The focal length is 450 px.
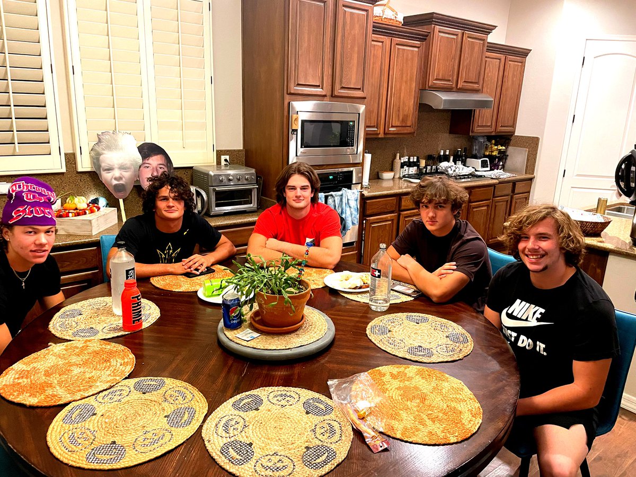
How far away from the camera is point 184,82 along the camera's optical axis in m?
3.41

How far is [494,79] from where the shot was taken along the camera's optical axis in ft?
16.9

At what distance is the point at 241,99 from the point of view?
12.4 ft

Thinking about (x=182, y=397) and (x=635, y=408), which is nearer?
(x=182, y=397)

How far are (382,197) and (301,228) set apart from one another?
177 centimetres

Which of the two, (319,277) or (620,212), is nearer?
(319,277)

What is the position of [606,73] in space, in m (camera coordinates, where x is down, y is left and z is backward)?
(-1.84, -3.22, -5.00)

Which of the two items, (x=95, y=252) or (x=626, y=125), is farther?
(x=626, y=125)

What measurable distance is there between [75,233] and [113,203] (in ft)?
1.83

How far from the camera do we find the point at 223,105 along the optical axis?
12.1 ft

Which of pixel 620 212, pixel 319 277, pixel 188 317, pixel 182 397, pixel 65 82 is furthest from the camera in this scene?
pixel 620 212

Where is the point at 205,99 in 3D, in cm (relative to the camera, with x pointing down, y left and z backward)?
(-110, 89, -355)

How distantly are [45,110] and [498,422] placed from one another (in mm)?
3140

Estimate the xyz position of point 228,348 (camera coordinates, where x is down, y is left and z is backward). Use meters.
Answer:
(0.34, 0.27, -1.37)

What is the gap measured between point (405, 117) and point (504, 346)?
3.38 metres

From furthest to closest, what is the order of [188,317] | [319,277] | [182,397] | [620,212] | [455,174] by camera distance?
[455,174], [620,212], [319,277], [188,317], [182,397]

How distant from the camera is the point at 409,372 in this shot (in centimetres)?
130

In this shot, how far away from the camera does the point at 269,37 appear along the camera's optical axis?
133 inches

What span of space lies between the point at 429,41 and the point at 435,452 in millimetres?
4257

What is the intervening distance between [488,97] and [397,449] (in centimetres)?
478

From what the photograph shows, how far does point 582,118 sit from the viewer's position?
203 inches

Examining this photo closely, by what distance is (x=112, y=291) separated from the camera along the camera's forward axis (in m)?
1.58

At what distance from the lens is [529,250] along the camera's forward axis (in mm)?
1520
